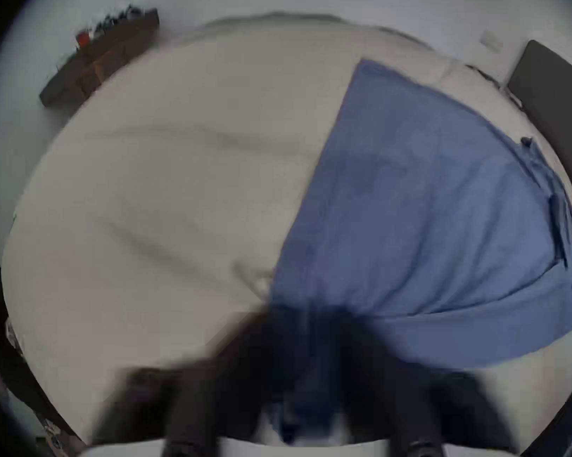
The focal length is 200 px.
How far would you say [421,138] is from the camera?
0.19 metres

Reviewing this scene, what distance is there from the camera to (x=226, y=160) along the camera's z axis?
0.17 meters

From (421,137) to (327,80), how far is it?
159 mm

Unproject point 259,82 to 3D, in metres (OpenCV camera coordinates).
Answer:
(-0.043, -0.209, 0.237)

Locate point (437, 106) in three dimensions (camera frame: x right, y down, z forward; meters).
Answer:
(0.248, -0.206, 0.227)

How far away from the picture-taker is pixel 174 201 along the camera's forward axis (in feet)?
0.52

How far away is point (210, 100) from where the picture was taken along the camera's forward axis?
0.22 m

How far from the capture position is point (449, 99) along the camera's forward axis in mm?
248

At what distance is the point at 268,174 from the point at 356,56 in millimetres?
394

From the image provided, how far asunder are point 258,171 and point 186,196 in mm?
65

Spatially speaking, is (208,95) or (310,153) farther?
(208,95)

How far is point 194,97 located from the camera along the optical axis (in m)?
0.23

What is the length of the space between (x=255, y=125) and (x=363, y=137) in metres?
0.12

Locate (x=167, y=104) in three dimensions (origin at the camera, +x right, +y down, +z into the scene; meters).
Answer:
(-0.185, -0.184, 0.232)

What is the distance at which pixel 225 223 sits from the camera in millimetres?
148

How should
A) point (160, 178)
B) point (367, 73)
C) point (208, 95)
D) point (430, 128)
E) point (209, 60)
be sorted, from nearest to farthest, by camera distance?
point (160, 178) → point (430, 128) → point (208, 95) → point (367, 73) → point (209, 60)

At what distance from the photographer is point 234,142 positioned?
0.18m

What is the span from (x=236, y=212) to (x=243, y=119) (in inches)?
4.61

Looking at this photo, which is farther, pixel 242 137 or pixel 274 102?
pixel 274 102

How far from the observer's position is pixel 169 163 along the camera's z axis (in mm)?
175

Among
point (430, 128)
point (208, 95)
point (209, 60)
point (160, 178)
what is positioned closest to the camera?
point (160, 178)

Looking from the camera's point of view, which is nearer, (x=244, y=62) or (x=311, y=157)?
(x=311, y=157)

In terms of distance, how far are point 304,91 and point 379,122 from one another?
0.11 m
